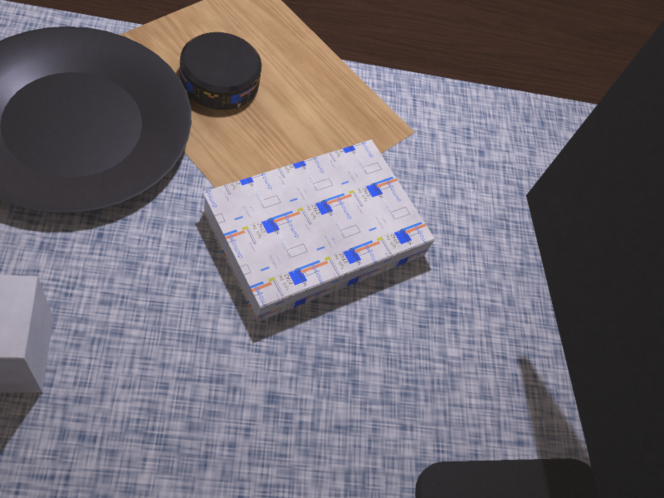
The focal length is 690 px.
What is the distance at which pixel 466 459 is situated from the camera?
0.595m

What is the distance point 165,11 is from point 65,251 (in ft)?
4.114

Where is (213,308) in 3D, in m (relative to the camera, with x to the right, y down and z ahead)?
(-0.106, 0.053, 0.618)

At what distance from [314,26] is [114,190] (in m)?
1.269

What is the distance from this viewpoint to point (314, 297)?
638mm

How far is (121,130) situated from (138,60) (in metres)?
0.087

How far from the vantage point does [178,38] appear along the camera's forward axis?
2.517ft

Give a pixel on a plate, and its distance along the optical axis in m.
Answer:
(85, 119), 0.686 m

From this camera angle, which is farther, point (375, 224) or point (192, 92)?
point (192, 92)

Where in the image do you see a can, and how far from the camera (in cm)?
(220,70), 71.0 cm

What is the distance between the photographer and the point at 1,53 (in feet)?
2.261

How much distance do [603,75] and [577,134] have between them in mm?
1578

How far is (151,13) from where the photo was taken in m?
1.694

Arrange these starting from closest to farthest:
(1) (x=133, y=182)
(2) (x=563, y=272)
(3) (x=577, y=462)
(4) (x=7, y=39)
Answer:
(2) (x=563, y=272) < (3) (x=577, y=462) < (1) (x=133, y=182) < (4) (x=7, y=39)

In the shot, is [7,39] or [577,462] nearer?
[577,462]

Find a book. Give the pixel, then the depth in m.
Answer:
[314, 227], 0.641 m

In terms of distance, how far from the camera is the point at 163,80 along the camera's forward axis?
714 millimetres

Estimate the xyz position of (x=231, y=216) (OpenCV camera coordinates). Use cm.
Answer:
(-9.3, -3.0, 63.0)

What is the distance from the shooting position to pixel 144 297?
610 mm

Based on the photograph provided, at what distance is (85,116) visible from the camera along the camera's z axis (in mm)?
687
